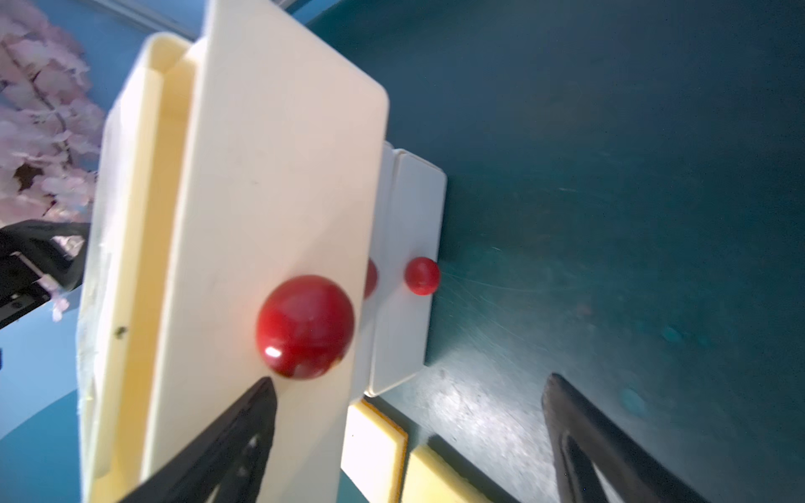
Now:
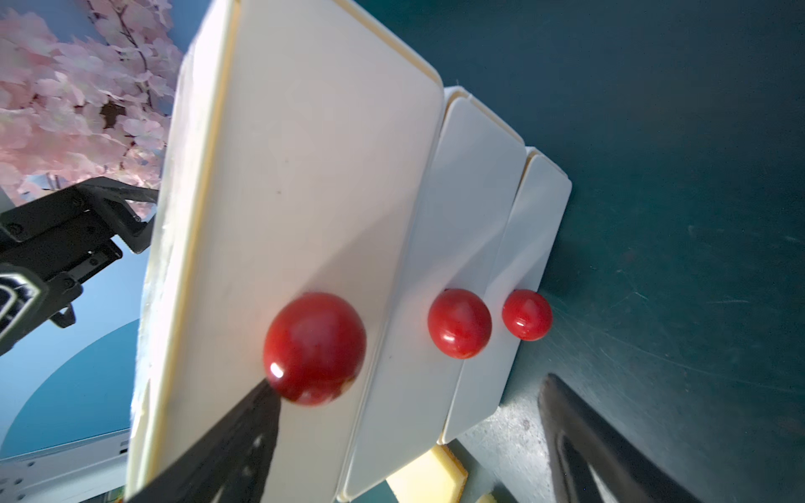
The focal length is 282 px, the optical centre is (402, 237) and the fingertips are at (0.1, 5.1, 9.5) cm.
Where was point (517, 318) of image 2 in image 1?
[414, 279]
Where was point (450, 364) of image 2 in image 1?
[363, 323]
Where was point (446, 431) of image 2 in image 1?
[373, 383]
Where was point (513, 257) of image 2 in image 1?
[404, 234]
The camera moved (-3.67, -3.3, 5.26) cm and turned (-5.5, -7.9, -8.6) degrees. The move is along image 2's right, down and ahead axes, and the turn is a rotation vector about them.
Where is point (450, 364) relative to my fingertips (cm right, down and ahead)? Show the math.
Same point in image 1: (363, 323)
Lens distortion: small
Without the rotation = (363, 323) rotated by (5.5, 7.9, 8.6) degrees = (392, 290)
Disparity in y = 290 − 364 = -74 px
Pixels from centre = 290 − 237 = 53 px
Depth = (focal length × move down − pixels from centre × move ahead) / disparity = (282 × (-3.3) − 53 × 5.26) / (-74) = (-930.6 − 278.78) / (-74) = -1209.38 / (-74) = 16.3 cm
Right of the camera ≈ 2.8 cm
Down from the camera ≈ 6.9 cm
From the fingertips = (right, down, depth) − fingertips = (2.8, 6.9, 16.3) − (0.1, 5.1, 9.5) = (2.7, 1.8, 6.8) cm
Between the fingers? no
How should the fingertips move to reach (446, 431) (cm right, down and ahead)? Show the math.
Same point in image 1: (373, 383)
Lens distortion: small
Without the rotation = (373, 383) rotated by (5.5, 7.9, 8.6) degrees = (394, 346)
Disparity in y = 346 − 431 = -85 px
Pixels from centre = 346 − 237 = 109 px
Depth = (focal length × move down − pixels from centre × move ahead) / disparity = (282 × (-3.3) − 109 × 5.26) / (-85) = (-930.6 − 573.34) / (-85) = -1503.94 / (-85) = 17.7 cm
Right of the camera ≈ 2.7 cm
Down from the camera ≈ 11.4 cm
From the fingertips = (right, down, depth) − fingertips = (2.7, 11.4, 17.7) − (0.1, 5.1, 9.5) = (2.6, 6.3, 8.2) cm
Between the fingers? no
